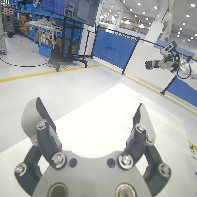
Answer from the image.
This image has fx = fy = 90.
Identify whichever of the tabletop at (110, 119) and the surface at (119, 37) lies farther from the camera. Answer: surface at (119, 37)
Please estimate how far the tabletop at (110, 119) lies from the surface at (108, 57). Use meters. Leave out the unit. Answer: 3.458
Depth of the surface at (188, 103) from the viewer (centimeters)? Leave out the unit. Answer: 268.0
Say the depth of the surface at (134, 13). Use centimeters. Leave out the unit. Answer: 469.8
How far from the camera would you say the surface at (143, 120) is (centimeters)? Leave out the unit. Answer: 9.6
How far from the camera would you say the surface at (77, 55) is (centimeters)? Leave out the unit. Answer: 301.7
